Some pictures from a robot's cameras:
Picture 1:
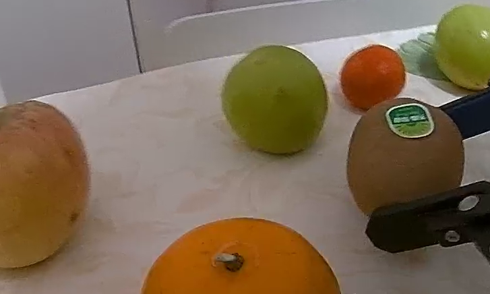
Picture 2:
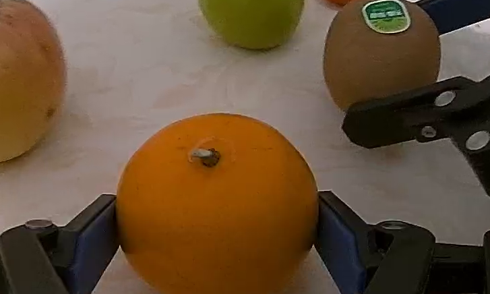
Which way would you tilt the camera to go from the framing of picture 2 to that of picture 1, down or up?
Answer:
up
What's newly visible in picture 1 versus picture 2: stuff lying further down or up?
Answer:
up
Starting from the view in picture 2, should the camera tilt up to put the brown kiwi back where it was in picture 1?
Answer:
yes
